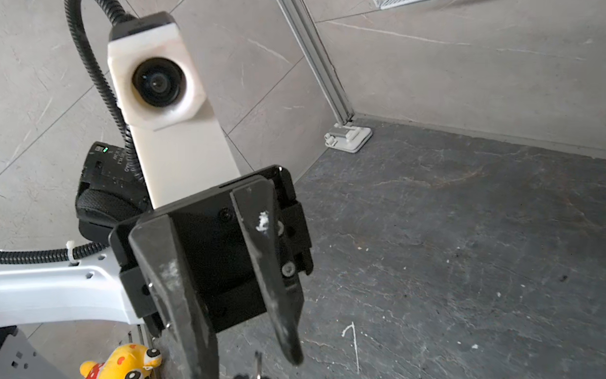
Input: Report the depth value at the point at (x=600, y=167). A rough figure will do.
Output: Depth: 49 centimetres.
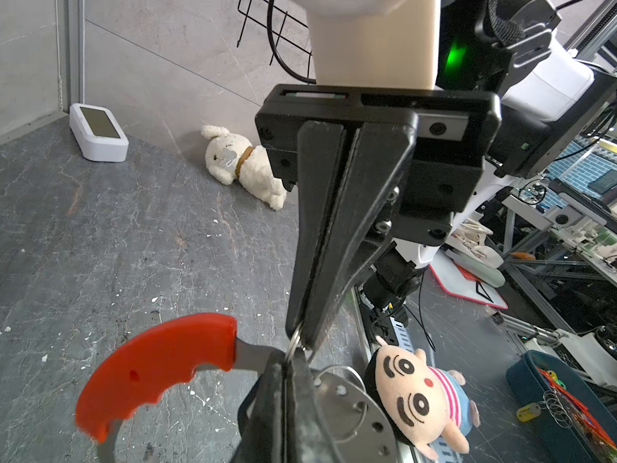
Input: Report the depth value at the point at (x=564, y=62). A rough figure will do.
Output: Depth: 27 centimetres.
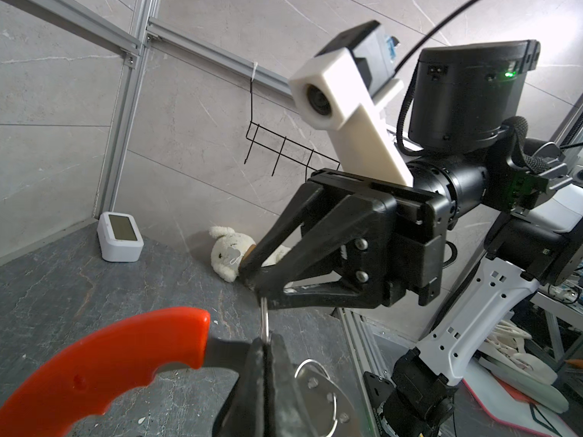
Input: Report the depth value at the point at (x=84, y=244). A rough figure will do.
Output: Depth: 54 centimetres.
